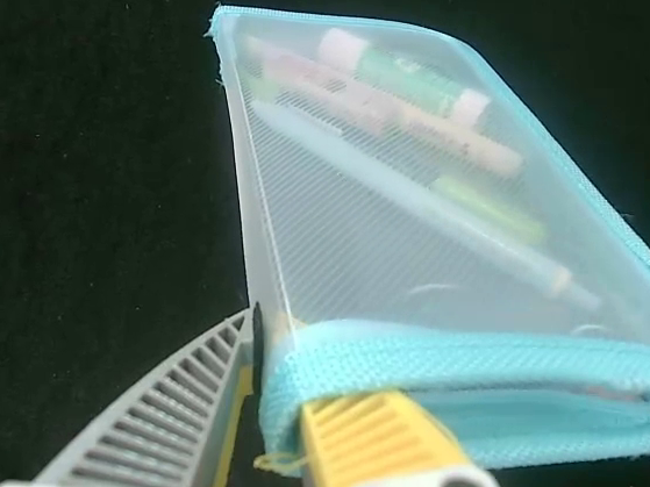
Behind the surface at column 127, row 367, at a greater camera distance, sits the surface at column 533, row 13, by 5.9 cm.
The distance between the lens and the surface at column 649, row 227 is 27.9 cm.
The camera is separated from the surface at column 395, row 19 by 28.3 cm.
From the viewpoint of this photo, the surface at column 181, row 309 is 24.2 cm away.
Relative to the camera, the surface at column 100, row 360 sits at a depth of 23.4 cm.
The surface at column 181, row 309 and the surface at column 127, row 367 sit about 3.4 cm from each other.
